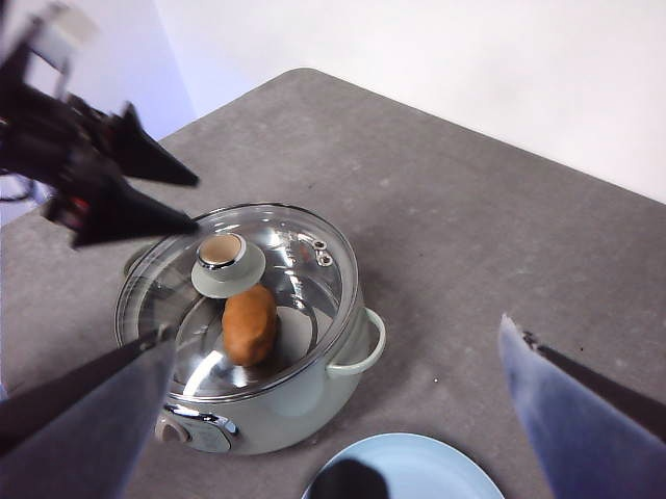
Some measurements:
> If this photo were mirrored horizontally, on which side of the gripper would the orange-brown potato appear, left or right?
right
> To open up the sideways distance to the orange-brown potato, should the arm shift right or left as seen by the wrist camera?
right
